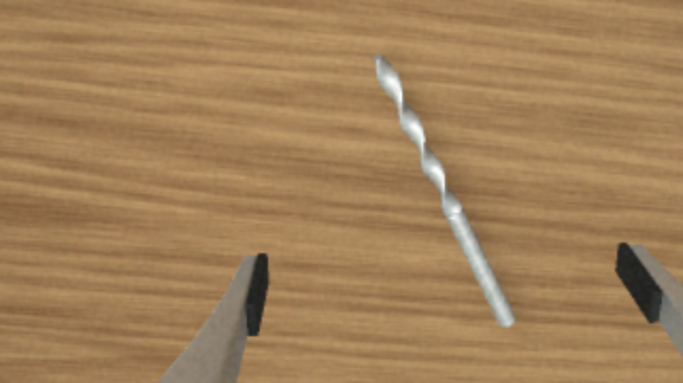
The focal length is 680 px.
Q1. left or right of the jaws: the spot at pixel (x=247, y=156)
1. right
2. left
A1. 2. left

Q2. Quick one: depth of the drill bit?
1. 0.23 meters
2. 0.13 meters
A2. 2. 0.13 meters

Q3. How far does the camera sit from the spot at pixel (x=247, y=156)?
1. 0.13 meters
2. 0.08 meters
A3. 1. 0.13 meters

